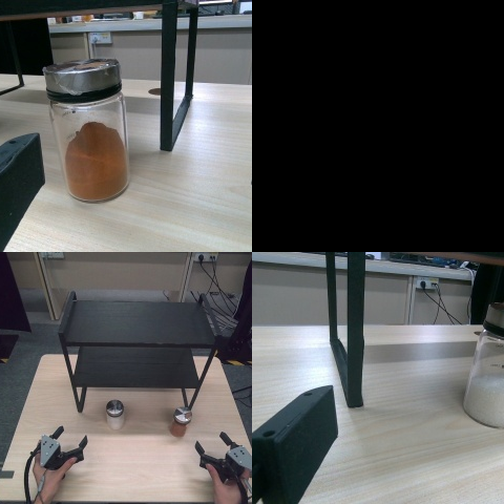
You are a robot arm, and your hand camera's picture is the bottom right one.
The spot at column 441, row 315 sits 181 centimeters from the camera.
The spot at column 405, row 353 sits 43 centimeters from the camera.
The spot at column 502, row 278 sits 129 centimeters from the camera.
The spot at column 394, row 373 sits 35 centimeters from the camera.
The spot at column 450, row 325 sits 65 centimeters from the camera.
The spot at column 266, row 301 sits 142 centimeters from the camera.
